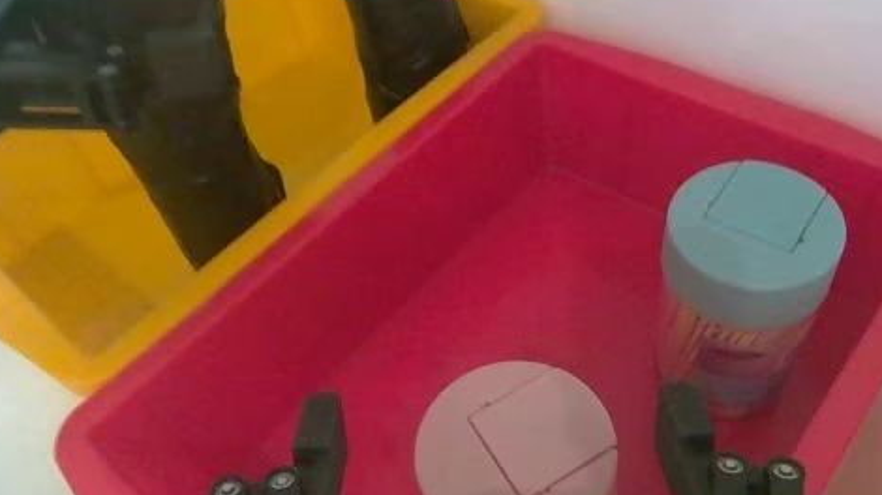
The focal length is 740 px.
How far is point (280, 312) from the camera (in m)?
0.258
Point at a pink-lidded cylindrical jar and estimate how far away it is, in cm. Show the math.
Location: (518, 462)
Opposite edges: (413, 459), (616, 459)
Apparent span = 616 - 413 = 203 px
Actual span ~ 4.9 cm
Depth = focal length * actual span / apparent span = 740 * 4.9 / 203 = 17.9 cm
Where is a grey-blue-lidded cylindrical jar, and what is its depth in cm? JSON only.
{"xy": [753, 244], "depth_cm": 20.4}
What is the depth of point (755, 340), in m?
0.213
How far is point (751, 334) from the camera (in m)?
0.210
